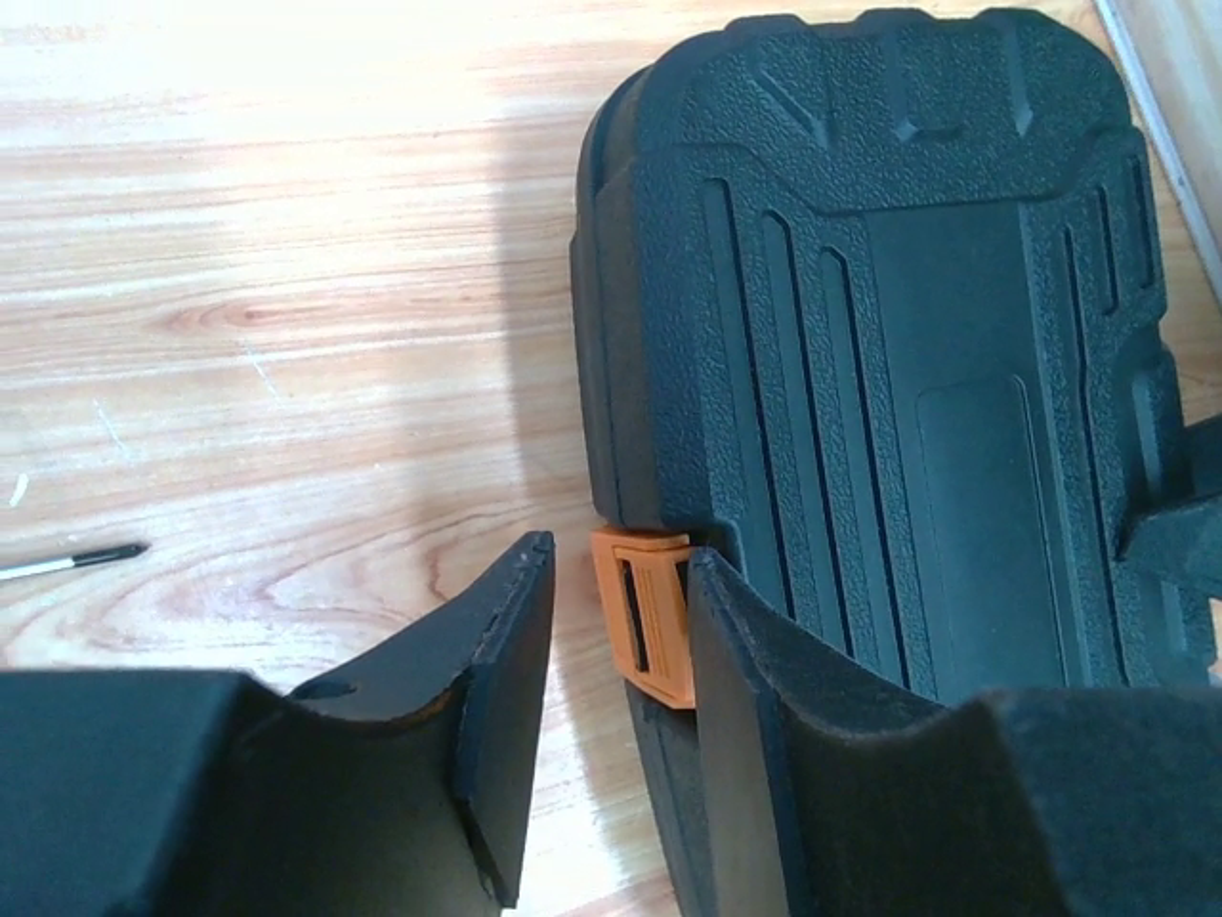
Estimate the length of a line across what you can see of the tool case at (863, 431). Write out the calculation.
Real span ~ 14.0 cm
Endpoints: (594, 502), (1166, 352)
Span in the image = sqrt((1166 - 594)**2 + (502 - 352)**2) = 591 px
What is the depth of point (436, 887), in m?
0.069
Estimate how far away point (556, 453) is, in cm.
20.2
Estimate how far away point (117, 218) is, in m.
0.174
